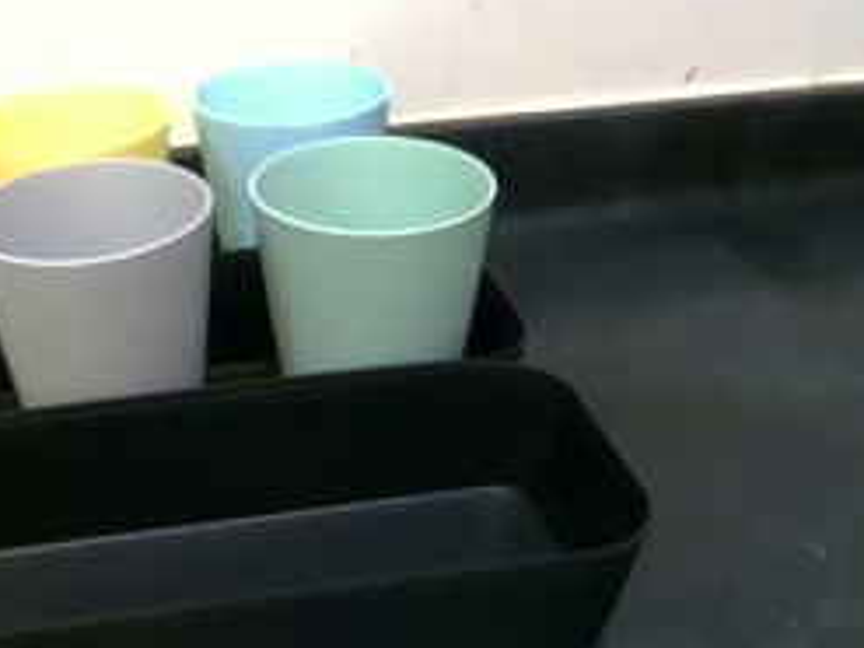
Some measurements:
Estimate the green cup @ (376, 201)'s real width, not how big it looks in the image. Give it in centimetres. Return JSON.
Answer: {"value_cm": 6.6}
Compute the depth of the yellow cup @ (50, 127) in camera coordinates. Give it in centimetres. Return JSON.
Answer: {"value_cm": 42.8}
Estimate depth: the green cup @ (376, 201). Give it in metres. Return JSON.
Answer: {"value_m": 0.376}
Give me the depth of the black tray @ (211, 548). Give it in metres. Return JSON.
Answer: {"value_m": 0.342}
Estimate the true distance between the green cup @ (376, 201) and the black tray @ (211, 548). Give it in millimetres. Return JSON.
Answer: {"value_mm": 127}
